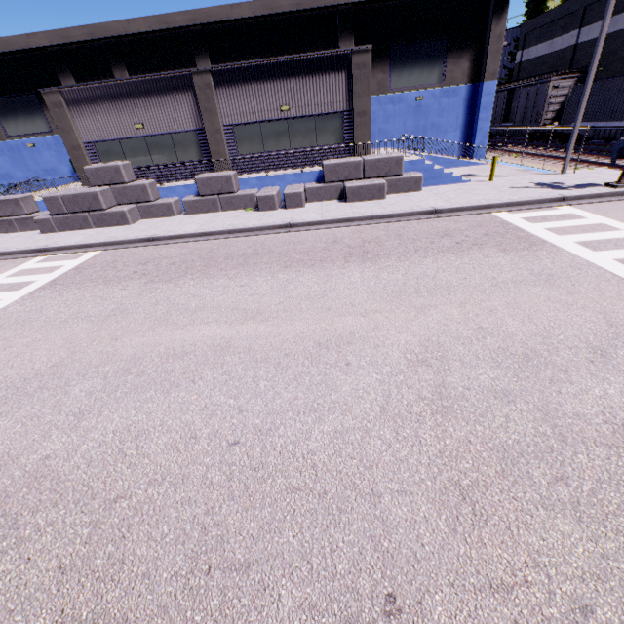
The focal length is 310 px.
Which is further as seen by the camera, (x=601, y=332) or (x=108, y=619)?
(x=601, y=332)

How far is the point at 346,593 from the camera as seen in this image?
2781mm

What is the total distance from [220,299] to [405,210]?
8.80 metres

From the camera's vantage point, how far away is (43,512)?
12.1 feet

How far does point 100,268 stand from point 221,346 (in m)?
8.03

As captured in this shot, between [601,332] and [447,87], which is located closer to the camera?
[601,332]

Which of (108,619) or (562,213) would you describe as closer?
(108,619)

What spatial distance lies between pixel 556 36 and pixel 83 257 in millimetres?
45025

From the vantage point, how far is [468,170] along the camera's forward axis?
816 inches

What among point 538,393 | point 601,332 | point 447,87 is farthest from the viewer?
point 447,87

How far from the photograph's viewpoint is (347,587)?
9.24 ft

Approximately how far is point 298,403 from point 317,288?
394 centimetres

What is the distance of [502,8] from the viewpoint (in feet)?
66.0

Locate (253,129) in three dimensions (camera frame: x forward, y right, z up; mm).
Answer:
(17125, -3184, 10034)

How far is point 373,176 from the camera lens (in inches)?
616

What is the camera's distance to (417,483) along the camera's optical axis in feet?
11.7

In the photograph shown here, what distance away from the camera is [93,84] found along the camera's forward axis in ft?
52.7

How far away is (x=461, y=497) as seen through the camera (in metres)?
3.37

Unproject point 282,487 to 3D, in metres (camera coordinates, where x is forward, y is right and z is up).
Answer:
(3.66, -0.35, -2.07)

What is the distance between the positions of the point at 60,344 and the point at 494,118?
41903mm

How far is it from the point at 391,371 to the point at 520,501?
2.30 metres

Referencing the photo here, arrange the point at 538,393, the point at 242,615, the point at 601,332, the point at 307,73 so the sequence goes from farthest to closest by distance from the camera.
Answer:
the point at 307,73, the point at 601,332, the point at 538,393, the point at 242,615

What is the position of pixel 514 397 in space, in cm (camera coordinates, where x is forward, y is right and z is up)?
(446, 289, -122)
